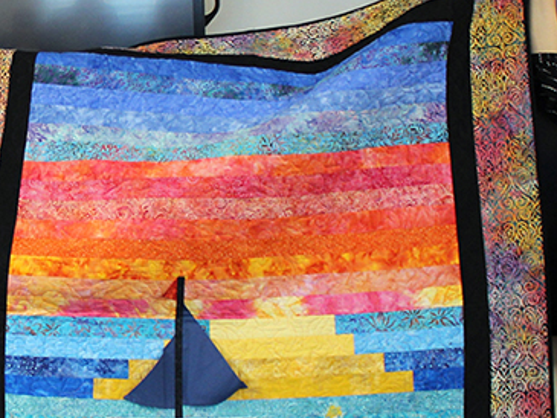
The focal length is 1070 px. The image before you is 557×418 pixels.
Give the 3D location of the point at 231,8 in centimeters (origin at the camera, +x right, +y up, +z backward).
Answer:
(-12, 48, -265)

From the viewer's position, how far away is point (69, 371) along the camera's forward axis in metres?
2.04

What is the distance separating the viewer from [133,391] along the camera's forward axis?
2.02 meters

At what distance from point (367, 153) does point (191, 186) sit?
0.35 meters

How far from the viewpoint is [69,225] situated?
2127 millimetres

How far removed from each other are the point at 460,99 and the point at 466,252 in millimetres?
311

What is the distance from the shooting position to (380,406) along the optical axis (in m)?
2.03

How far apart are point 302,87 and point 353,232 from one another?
0.33m

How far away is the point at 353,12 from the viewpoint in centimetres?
233

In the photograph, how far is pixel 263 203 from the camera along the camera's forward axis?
2130 mm

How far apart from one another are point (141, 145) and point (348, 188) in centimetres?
43

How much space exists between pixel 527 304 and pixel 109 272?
31.6 inches

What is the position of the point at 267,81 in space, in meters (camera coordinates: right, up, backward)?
(-0.03, 0.26, -2.24)

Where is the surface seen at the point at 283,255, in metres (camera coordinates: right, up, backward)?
(0.01, -0.09, -2.11)

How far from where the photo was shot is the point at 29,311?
81.6 inches

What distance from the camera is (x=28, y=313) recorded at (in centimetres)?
207

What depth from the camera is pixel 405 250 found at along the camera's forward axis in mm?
2098

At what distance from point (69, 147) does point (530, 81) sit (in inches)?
36.6
